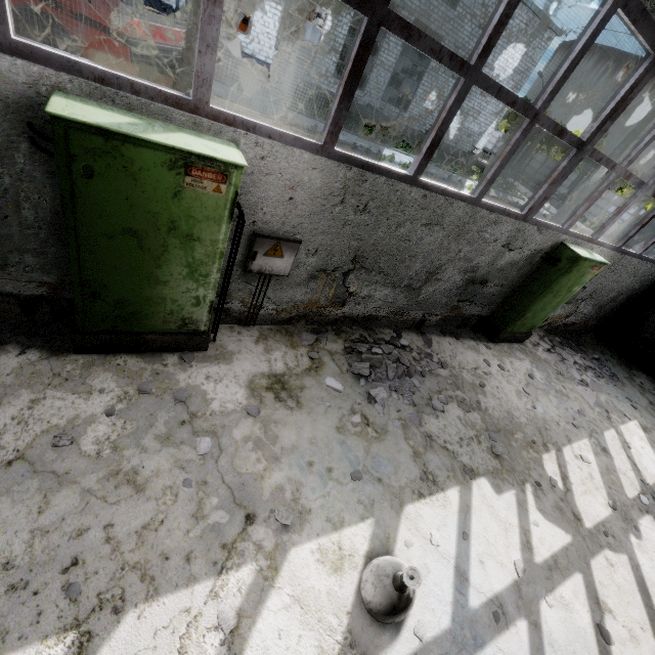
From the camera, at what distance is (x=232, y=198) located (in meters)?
3.04

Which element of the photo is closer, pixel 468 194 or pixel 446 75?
pixel 468 194

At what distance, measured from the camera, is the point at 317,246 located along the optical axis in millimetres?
4402

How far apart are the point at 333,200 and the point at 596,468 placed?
6530mm

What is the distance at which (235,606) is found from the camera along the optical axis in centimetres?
269

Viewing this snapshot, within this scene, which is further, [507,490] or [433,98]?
[433,98]

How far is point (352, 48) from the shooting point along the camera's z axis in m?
3.04

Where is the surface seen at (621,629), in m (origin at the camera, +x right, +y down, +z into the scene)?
(3.47, 3.56, 3.86)

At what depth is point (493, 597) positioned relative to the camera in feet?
11.6

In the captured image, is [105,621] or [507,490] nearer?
[105,621]

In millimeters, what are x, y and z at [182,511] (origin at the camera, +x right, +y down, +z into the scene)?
(-1332, 1689, 3012)

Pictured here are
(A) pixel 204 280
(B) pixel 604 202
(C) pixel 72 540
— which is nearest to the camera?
(C) pixel 72 540

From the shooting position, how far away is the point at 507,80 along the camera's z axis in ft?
94.0

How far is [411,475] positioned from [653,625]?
344 cm

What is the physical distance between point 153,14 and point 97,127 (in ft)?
21.1

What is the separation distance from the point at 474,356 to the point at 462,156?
26.5 m

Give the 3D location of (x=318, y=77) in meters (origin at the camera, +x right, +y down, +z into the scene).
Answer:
(-0.62, -17.90, 23.42)

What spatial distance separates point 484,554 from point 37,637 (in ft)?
13.8

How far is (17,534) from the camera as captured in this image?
250 centimetres

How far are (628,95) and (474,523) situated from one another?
6.10 m

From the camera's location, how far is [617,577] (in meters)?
4.36

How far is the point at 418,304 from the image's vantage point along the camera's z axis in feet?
20.7

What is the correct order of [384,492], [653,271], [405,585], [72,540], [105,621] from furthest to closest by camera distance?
[653,271] > [384,492] > [405,585] > [72,540] > [105,621]
